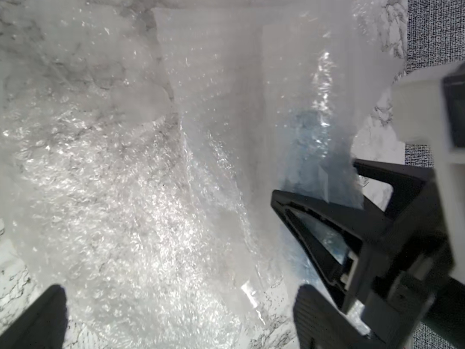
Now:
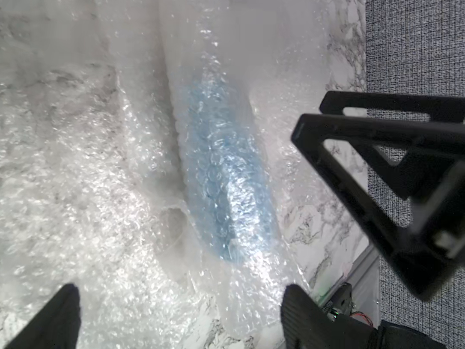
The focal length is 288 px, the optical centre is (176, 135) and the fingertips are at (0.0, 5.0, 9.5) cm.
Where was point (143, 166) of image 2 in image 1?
[199, 197]
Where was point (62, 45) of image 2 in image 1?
[133, 89]
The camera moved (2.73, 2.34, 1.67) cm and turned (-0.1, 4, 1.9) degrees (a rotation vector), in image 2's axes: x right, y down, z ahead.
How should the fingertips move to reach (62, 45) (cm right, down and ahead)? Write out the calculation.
In image 1: (133, 89)
Lens distortion: small
Corrected for the turn = (133, 89) rotated by (0.1, -4, -1.9) degrees = (111, 90)
Parallax in x = 111 − 62 = 49 px
Pixels from centre = 111 − 176 = -65 px
Depth = (focal length × move right − pixels from centre × move ahead) / parallax = (288 × 2.73 − (-65) × 1.67) / 49 = (786.24 − (-108.55)) / 49 = 894.79 / 49 = 18.3 cm
Right of the camera ≈ -7.2 cm
Down from the camera ≈ -5.3 cm
From the fingertips = (right, down, depth) − fingertips = (-7.2, -5.3, 18.3) − (0.0, 5.0, 9.5) = (-7.2, -10.3, 8.8) cm
Between the fingers? no
